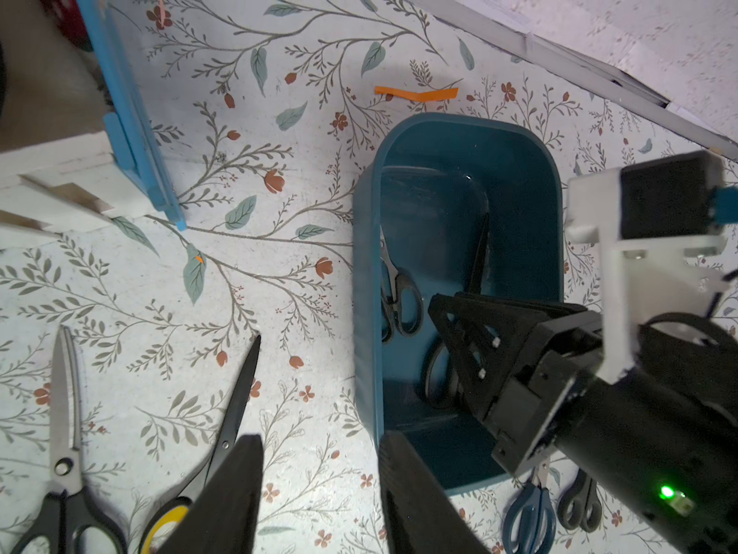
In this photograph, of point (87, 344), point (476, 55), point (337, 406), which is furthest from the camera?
point (476, 55)

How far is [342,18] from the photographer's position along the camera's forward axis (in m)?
0.255

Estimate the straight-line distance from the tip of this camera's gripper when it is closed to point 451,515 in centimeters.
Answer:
4.2

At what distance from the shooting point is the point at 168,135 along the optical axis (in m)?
0.204

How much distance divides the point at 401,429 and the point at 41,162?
0.288m

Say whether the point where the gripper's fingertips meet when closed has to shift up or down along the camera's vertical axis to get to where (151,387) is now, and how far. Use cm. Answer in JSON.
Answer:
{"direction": "down", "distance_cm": 2.3}

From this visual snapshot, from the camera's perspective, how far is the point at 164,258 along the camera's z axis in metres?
0.204

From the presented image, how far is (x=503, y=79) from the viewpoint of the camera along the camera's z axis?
1.048 feet

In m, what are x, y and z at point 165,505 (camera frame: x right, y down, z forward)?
(-0.142, 0.149, 0.201)

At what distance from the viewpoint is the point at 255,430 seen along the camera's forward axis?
0.759 ft

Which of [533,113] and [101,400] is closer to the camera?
[101,400]

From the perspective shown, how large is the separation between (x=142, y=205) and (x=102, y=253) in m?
0.048

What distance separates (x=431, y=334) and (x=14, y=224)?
29.2 centimetres

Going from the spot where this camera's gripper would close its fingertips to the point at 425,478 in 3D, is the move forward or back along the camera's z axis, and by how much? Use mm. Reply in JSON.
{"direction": "back", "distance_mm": 21}

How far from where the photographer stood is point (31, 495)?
0.567ft

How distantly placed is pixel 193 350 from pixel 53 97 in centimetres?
15.8

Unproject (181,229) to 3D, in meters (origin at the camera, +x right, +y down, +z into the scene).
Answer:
(-0.127, -0.030, 0.196)

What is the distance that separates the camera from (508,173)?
289mm

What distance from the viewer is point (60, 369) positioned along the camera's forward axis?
0.176 meters

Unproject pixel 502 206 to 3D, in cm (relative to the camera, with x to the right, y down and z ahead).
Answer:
(12.2, -6.2, 30.5)

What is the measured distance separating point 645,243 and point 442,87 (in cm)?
21.8

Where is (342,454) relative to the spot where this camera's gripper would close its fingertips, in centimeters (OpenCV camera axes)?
(-1.2, 9.0, 16.6)

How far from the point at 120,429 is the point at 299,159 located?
223mm

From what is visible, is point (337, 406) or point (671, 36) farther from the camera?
point (671, 36)

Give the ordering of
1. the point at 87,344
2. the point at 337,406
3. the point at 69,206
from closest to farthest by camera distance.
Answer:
the point at 69,206, the point at 87,344, the point at 337,406

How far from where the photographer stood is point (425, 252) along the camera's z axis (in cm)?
28.9

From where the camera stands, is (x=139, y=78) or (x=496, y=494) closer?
(x=139, y=78)
